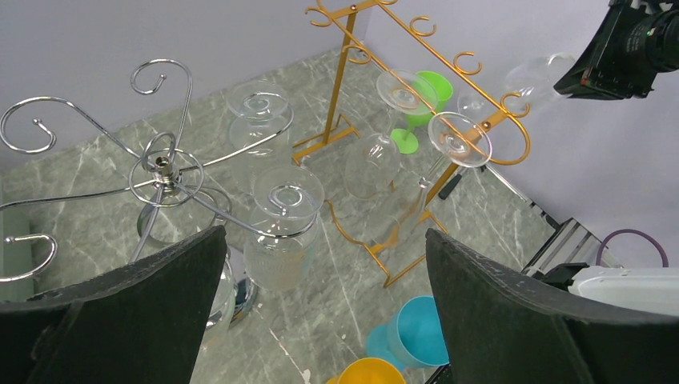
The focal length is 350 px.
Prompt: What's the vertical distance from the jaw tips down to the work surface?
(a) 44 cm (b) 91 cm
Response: (a)

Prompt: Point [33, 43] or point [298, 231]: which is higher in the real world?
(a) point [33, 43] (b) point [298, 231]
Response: (b)

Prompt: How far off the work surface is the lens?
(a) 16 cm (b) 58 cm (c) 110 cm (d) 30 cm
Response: (b)

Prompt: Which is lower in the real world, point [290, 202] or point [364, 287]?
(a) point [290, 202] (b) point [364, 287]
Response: (b)

